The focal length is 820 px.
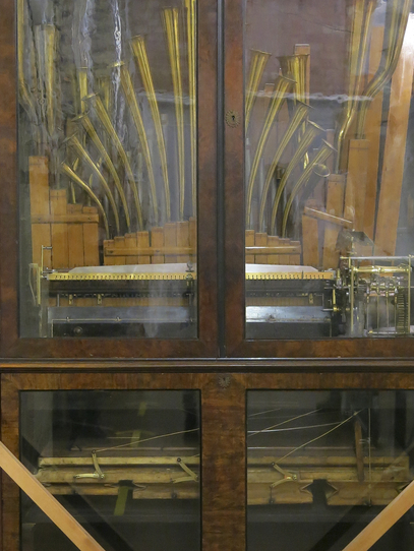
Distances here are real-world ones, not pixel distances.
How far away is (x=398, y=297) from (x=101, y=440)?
97 cm

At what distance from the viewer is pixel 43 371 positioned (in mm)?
2371

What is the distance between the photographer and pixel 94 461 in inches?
96.6

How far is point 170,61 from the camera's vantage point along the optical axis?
94.3 inches

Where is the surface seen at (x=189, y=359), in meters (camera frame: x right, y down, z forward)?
(-0.05, 0.24, 2.37)

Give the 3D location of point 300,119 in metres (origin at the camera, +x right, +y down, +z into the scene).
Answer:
(0.28, -0.46, 2.41)

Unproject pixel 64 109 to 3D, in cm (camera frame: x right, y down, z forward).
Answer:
(-42, -49, 242)

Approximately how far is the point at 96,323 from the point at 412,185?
3.30 feet

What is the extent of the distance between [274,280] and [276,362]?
0.24 meters

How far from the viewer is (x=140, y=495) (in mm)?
2448

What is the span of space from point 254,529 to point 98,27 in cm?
154

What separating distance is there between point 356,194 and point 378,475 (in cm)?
83

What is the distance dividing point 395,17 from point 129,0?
78cm

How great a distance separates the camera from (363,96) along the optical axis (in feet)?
7.87

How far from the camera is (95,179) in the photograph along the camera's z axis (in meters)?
2.45

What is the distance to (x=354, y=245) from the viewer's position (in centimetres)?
243

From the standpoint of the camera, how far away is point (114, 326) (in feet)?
7.92

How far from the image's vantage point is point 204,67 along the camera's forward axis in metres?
2.34
